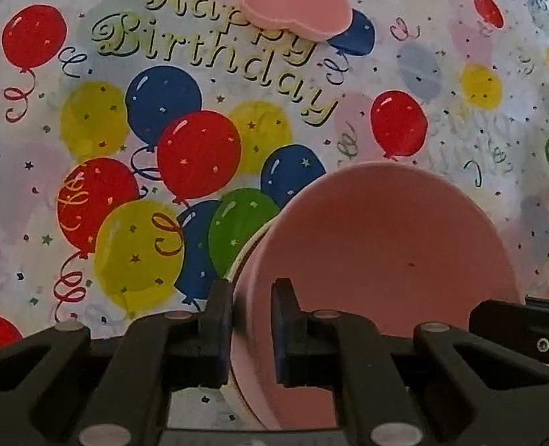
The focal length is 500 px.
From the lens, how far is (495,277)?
0.596 ft

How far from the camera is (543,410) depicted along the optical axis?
0.205ft

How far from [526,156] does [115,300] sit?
31.1 cm

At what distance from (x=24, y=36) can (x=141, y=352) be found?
0.796ft

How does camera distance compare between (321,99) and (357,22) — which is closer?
(321,99)

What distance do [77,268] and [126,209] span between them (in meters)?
0.040

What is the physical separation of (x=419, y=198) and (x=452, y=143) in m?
0.171

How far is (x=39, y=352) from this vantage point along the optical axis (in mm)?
84

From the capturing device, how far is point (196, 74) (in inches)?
11.04

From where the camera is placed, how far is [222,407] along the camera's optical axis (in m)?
0.230

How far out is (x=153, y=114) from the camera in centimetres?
26.4

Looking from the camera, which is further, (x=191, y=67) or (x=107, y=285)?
(x=191, y=67)

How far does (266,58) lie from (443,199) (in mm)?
168

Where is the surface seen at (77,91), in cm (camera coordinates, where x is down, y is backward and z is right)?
(-7.1, -25.2, -10.8)

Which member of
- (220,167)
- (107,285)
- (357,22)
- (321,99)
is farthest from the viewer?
(357,22)

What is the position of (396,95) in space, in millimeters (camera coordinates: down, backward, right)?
(-85, -325, 84)

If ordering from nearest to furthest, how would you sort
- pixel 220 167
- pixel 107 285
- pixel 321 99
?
pixel 107 285 < pixel 220 167 < pixel 321 99

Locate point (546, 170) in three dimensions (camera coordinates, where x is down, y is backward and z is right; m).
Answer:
(-0.037, -0.355, 0.218)

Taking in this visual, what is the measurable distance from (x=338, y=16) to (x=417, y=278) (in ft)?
0.624

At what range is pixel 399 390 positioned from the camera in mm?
73

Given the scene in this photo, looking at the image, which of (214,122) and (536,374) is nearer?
(536,374)

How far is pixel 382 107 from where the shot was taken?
0.318m

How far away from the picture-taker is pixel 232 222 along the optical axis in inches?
10.25
